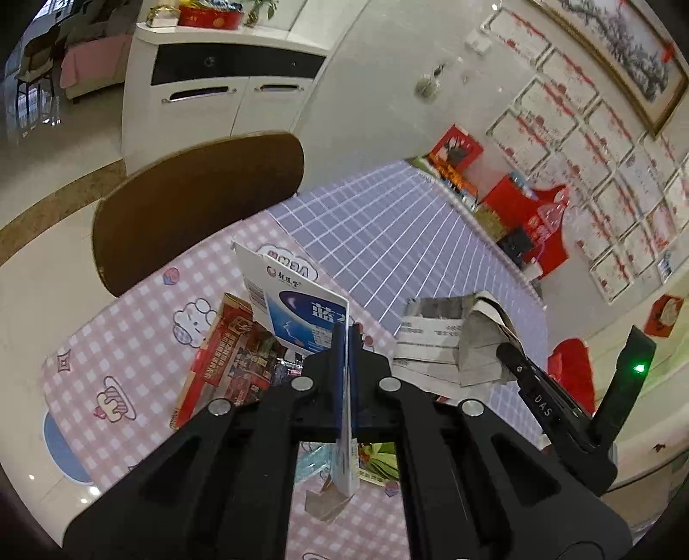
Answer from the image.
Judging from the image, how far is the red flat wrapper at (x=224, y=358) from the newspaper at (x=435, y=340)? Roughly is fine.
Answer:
24 centimeters
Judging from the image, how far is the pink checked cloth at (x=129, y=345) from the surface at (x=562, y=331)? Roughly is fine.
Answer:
169 centimeters
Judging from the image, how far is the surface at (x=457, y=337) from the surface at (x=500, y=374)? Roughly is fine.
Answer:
7 centimeters
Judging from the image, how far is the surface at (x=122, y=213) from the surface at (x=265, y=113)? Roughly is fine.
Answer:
113 centimeters
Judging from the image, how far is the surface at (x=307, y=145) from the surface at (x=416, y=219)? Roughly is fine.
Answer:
105 centimeters
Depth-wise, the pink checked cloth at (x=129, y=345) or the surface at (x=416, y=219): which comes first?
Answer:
The pink checked cloth at (x=129, y=345)
